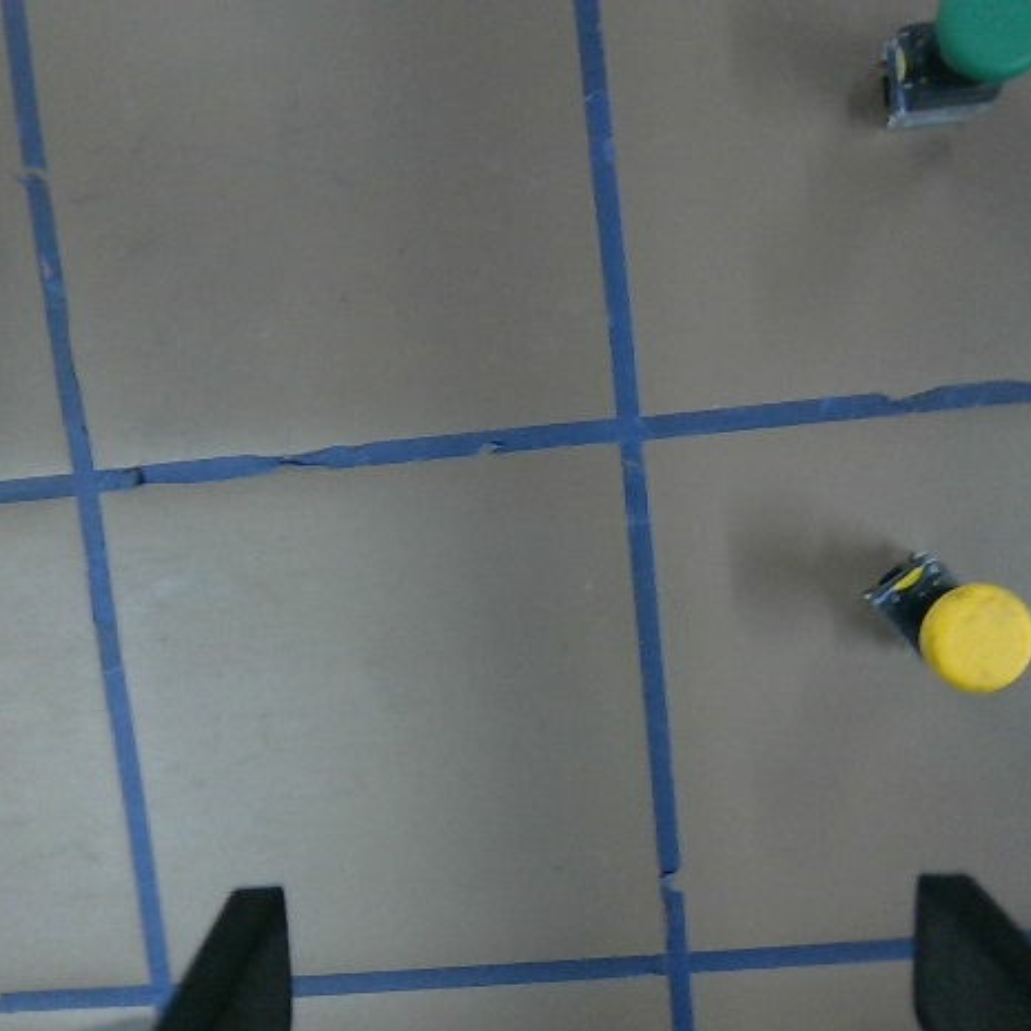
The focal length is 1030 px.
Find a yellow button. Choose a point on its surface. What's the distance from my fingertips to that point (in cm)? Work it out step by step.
Where the fingertips would meet: pixel (594, 903), depth ≈ 16.0 cm
Yellow button: pixel (981, 630), depth ≈ 36.0 cm
Ahead = object depth − fingertip depth = 36.0 − 16.0 = 20.0 cm
Right of the fingertips ≈ 14.9 cm
Down from the fingertips ≈ -2.3 cm
Straight-line distance = √(ahead² + right² + down²) = √(20.0² + 14.9² + (-2.3)²) = 25.0 cm
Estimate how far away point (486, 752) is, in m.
0.457
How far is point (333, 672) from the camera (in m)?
0.457
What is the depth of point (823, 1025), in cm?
46.3
